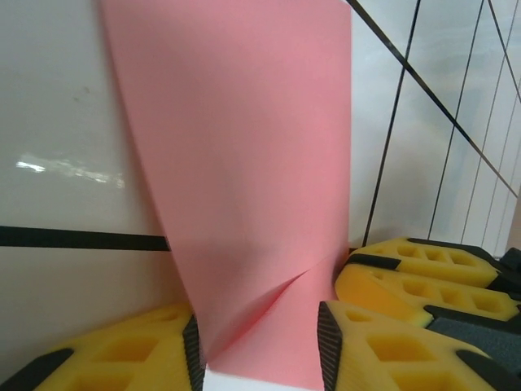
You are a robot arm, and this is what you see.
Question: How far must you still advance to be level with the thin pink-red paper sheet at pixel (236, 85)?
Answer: Around 1.2 in.

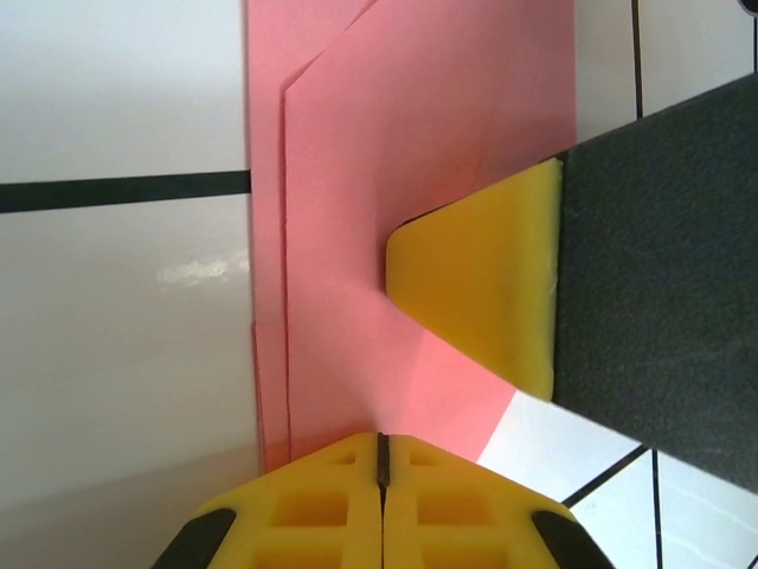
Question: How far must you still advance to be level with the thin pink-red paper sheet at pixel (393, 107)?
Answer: Around 1.4 in.

